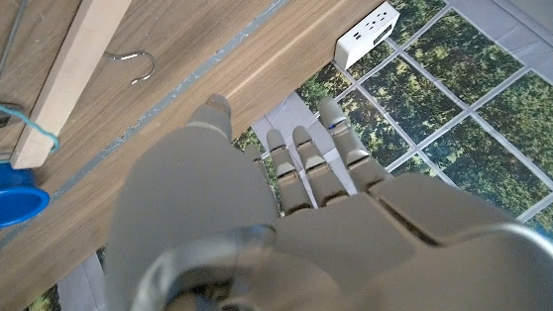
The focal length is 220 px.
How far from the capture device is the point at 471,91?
518 mm

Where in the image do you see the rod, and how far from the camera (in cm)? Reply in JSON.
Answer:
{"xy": [74, 59], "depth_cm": 21.4}

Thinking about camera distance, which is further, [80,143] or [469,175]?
[469,175]

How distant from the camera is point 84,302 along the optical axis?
587mm

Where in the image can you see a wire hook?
[149,61]

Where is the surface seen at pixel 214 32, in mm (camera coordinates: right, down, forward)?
(-87, -158, 300)

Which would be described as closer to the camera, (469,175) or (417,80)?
(469,175)

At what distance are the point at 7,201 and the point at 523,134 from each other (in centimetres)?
88.1

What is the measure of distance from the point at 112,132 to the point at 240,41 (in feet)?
0.774

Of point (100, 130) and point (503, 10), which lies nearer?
point (100, 130)

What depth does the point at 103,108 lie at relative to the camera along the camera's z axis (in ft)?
0.921

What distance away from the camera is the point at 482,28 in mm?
530

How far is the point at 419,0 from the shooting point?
566mm

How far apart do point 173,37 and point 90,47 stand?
8.9 cm

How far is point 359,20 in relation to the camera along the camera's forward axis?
0.520m

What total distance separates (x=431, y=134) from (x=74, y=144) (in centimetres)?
67.0

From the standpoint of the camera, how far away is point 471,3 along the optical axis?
0.540 m

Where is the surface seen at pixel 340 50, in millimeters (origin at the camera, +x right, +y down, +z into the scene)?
(151, -233, 540)

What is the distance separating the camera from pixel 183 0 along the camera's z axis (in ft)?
0.797
